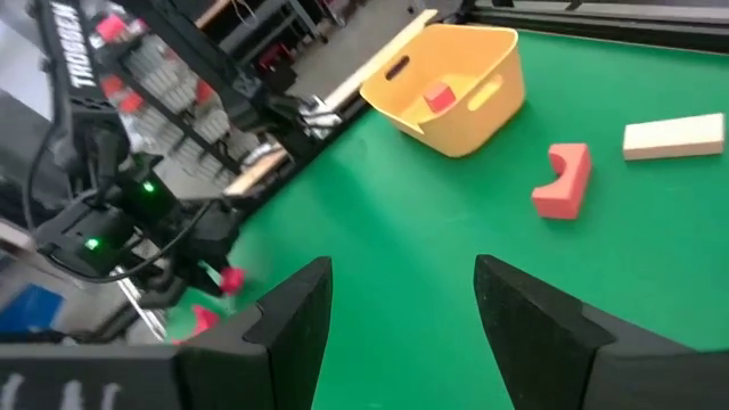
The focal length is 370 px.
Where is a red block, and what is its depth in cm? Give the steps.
Location: (558, 197)
Edges: (551, 218), (572, 143)
Apparent span = sqrt((572 - 551)^2 + (218 - 143)^2) = 78 px
Physical span: about 6.7 cm
Depth = focal length * physical span / apparent span = 370 * 6.7 / 78 = 31.8 cm
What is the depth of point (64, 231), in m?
0.364
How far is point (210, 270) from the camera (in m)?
0.567
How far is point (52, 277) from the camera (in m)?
3.307
